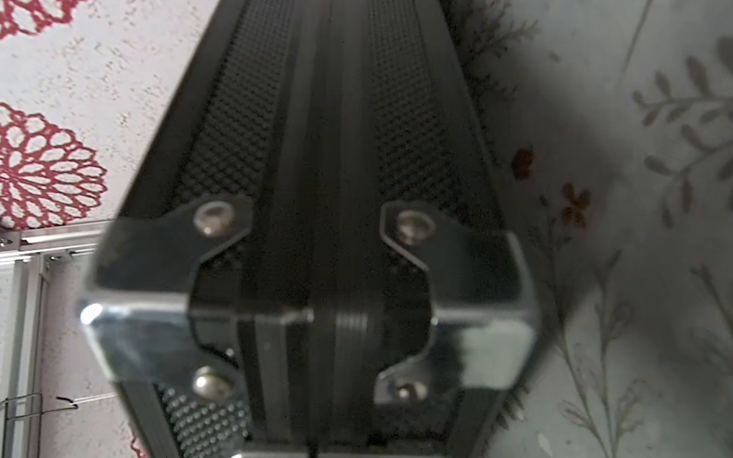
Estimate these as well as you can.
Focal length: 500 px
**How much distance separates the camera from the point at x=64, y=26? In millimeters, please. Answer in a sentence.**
The distance between the lens and the point at x=64, y=26 is 439 millimeters.

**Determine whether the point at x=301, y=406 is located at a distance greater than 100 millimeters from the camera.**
No

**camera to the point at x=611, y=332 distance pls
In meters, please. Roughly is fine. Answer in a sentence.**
Along the camera's viewing axis, the point at x=611, y=332 is 0.12 meters out.

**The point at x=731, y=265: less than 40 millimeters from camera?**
No

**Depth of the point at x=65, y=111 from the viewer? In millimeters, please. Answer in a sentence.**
The range from the camera to the point at x=65, y=111 is 506 millimeters.

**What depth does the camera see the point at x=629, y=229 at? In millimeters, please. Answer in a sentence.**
The point at x=629, y=229 has a depth from the camera of 117 millimeters.

